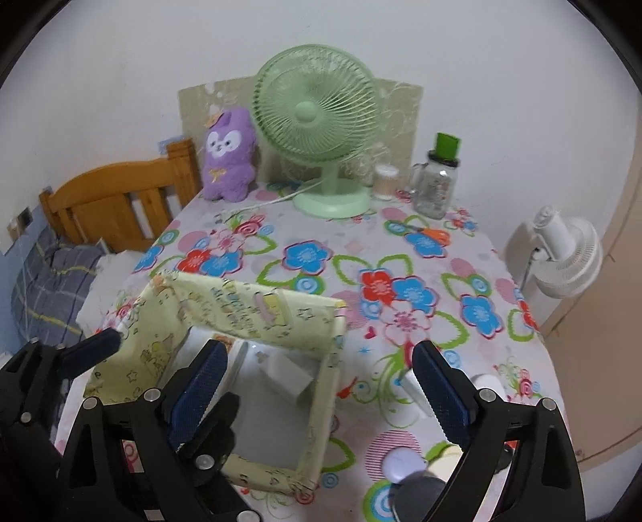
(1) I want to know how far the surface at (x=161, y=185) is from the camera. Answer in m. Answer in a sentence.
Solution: The surface at (x=161, y=185) has a depth from the camera of 0.565 m.
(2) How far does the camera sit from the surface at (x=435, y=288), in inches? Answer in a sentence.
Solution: In camera coordinates, the surface at (x=435, y=288) has a depth of 13.5 in.
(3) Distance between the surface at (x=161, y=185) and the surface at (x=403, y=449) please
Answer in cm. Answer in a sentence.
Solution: Between the surface at (x=161, y=185) and the surface at (x=403, y=449), the distance is 77.4 cm.
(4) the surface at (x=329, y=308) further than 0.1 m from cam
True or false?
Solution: true
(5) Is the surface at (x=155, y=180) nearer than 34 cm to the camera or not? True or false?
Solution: false
